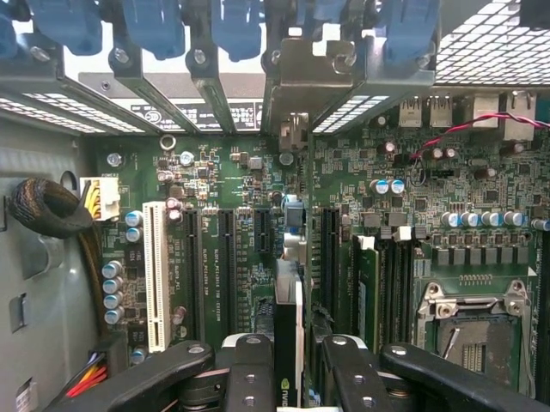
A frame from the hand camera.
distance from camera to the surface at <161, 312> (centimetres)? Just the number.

19.3

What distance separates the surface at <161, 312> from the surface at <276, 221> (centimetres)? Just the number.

8.4

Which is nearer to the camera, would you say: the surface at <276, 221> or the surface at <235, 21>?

surface at <235, 21>

